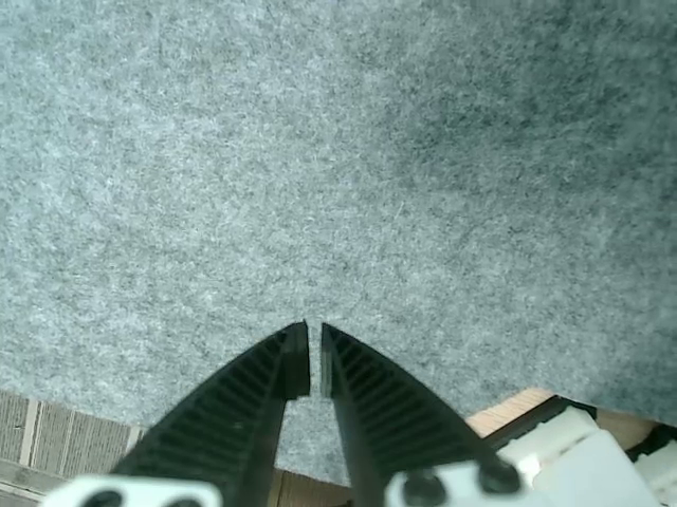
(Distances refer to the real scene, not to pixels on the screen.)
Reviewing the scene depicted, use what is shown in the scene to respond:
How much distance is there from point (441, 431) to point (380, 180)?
0.120 metres

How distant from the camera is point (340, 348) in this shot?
0.400 ft

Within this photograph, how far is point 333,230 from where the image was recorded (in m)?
0.200

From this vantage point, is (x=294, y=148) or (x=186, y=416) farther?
(x=294, y=148)

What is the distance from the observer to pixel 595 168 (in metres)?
0.187

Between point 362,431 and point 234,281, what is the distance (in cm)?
13.0

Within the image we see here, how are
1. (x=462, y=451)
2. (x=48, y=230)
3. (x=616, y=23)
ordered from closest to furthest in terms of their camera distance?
1. (x=462, y=451)
2. (x=616, y=23)
3. (x=48, y=230)

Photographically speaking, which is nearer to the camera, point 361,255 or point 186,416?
point 186,416

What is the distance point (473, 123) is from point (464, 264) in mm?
58

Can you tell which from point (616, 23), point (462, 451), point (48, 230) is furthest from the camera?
point (48, 230)

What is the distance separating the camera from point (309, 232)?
0.658ft

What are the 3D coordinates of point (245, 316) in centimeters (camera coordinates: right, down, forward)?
(-4.1, 2.8, 21.5)

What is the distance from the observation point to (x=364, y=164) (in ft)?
0.621

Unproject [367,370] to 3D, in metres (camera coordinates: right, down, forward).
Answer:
(0.007, 0.027, 0.111)

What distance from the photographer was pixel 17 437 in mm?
1020

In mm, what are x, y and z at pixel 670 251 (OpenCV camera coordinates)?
(137, -1, 196)

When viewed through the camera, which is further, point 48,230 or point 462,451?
point 48,230

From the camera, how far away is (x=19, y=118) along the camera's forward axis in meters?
0.189

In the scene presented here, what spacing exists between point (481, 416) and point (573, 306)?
2.62 inches

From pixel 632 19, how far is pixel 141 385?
0.254 meters

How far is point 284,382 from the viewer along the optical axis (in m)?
0.118

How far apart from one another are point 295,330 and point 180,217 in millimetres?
96

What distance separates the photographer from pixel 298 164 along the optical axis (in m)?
0.191
